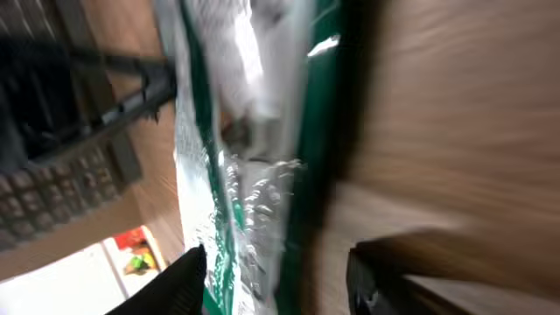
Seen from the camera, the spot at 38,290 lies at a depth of 2064 millimeters.
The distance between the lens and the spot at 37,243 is 691 millimeters.
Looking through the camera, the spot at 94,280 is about 2280 millimeters away.
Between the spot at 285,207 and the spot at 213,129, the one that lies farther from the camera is the spot at 213,129.
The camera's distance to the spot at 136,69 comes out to 150 millimeters.
